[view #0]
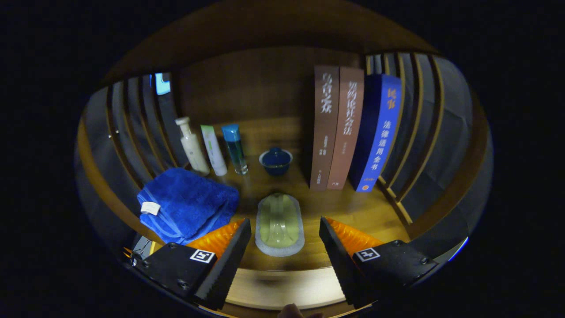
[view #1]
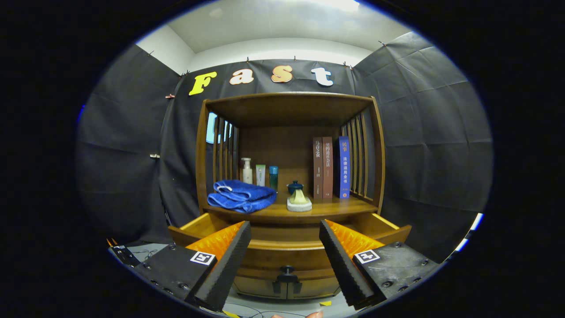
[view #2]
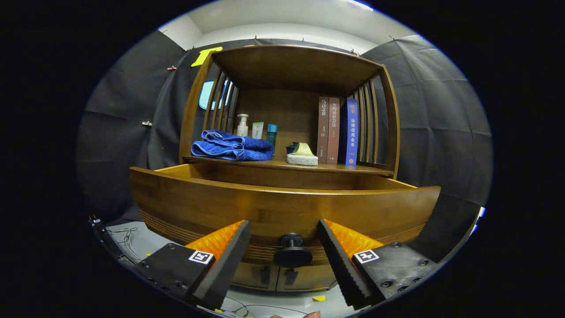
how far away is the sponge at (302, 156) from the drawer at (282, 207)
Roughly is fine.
211 mm
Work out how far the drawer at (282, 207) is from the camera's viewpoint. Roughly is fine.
136 mm
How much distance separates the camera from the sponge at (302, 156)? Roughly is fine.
331 mm
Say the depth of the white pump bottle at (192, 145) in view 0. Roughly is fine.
291 mm
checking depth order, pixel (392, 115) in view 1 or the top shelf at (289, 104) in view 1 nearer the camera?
the top shelf at (289, 104) in view 1
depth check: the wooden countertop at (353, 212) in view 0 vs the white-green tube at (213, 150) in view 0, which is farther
the white-green tube
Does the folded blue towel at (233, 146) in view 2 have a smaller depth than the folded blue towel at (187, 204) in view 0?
no
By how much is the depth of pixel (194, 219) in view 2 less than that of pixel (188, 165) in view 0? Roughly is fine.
220 mm
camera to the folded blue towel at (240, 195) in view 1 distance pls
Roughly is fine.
414 mm
